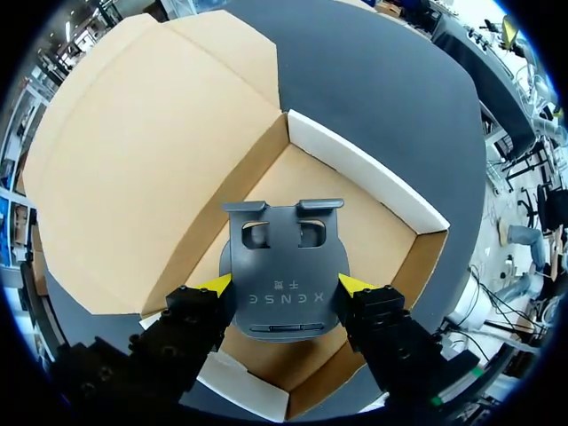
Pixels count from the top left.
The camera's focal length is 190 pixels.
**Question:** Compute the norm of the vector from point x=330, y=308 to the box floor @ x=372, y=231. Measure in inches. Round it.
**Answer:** 3

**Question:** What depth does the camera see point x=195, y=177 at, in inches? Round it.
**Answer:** 4

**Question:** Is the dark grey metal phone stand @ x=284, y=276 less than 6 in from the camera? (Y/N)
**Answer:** Y

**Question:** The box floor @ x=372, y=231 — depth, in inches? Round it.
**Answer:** 5

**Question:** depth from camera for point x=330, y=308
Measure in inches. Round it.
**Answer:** 3

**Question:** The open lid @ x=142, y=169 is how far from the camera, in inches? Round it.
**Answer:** 3

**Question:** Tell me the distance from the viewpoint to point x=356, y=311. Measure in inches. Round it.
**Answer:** 3

